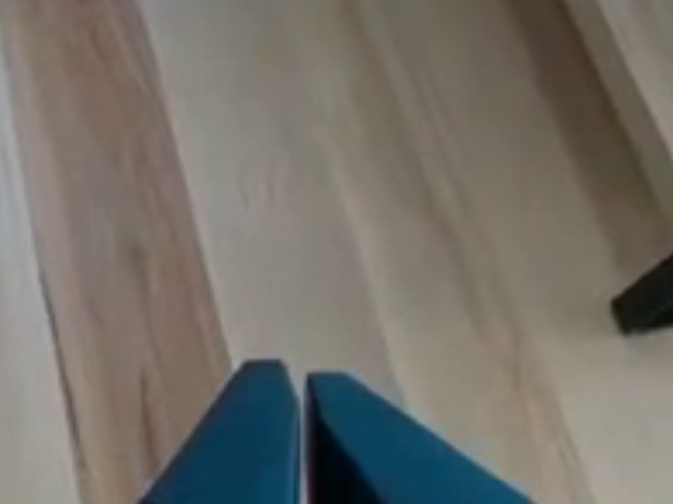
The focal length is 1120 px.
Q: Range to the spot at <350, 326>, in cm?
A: Maybe 30.1 cm.
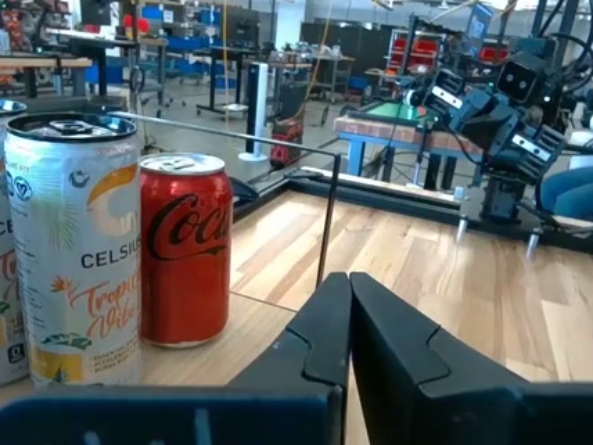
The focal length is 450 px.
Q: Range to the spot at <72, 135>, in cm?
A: Maybe 19.7 cm.
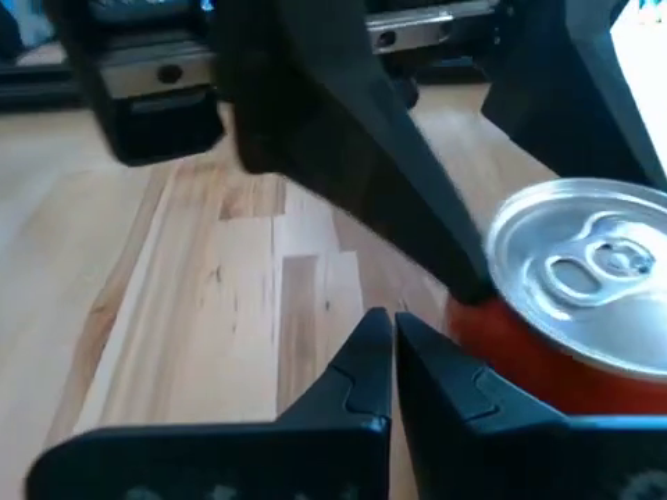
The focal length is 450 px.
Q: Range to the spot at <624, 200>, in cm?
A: Maybe 9.5 cm.
